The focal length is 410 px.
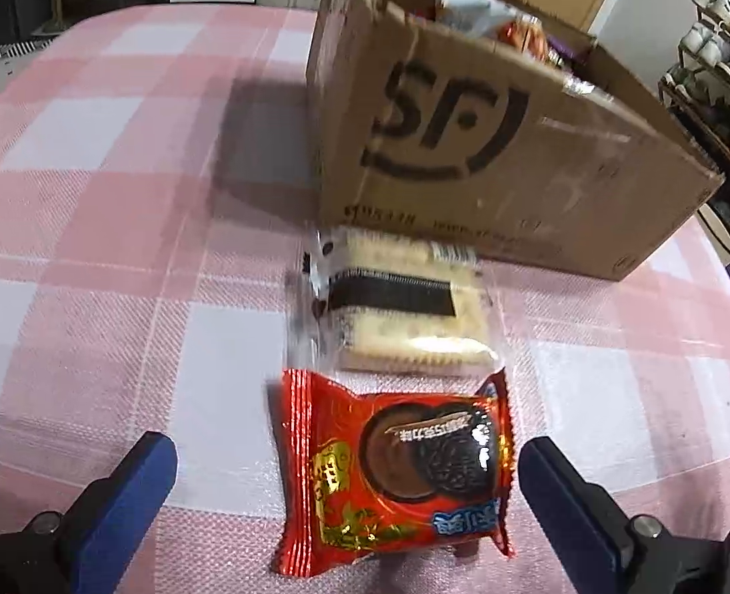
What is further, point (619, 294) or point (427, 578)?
point (619, 294)

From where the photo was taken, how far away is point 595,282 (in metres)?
0.22

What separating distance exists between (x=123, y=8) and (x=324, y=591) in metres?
1.87

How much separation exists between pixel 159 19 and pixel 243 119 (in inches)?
8.88

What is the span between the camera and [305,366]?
0.15 metres

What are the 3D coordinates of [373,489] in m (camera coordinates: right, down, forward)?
(0.003, 0.054, 0.107)

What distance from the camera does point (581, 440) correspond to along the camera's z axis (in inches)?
6.27

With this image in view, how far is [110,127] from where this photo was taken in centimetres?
19.6

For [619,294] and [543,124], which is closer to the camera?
[543,124]

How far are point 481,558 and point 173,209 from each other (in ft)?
0.63

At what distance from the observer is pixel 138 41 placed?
0.27 metres

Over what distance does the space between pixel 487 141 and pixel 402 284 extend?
6.4cm

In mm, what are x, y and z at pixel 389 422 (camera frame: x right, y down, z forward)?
(7, 37, 118)

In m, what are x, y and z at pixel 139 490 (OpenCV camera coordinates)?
(-0.054, 0.046, 0.080)

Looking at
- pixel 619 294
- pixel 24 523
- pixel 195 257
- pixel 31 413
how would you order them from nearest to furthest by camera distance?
pixel 24 523 < pixel 31 413 < pixel 195 257 < pixel 619 294

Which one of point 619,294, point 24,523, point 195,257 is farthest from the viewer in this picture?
point 619,294

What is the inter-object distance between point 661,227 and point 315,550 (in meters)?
0.22

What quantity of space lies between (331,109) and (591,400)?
0.18m

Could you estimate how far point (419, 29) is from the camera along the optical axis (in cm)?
10.3

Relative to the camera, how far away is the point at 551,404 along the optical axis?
0.17 metres

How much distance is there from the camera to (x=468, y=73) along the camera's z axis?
11.6 cm

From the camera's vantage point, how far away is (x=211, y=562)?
10.0 cm

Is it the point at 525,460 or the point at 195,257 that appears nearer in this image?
the point at 525,460
